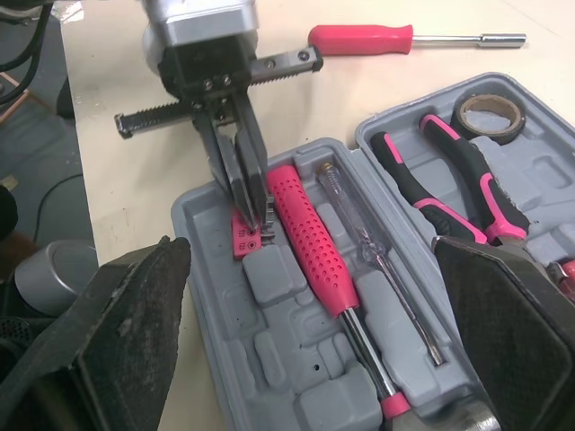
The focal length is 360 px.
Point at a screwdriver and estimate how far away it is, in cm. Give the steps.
Pixel: (332, 39)
Opposite edges: (308, 40), (526, 40)
Size in the image = 526 - 308 = 218 px
Physical size ≈ 17.2 cm
Depth = focal length * physical size / size in the image = 360 * 17.2 / 218 = 28.4 cm
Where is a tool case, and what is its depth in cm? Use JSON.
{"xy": [288, 373], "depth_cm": 17.0}
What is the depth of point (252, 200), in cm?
20.0
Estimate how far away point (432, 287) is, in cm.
17.6
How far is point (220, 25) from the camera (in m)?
0.14
